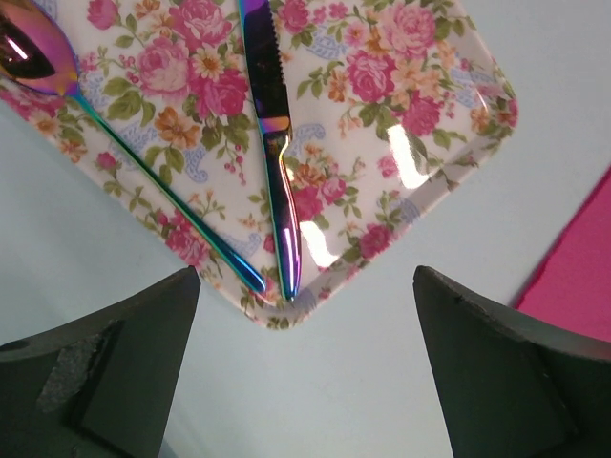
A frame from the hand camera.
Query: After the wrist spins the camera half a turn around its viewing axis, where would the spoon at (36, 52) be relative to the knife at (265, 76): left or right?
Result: Right
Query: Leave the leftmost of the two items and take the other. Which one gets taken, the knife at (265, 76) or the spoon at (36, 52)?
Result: The knife
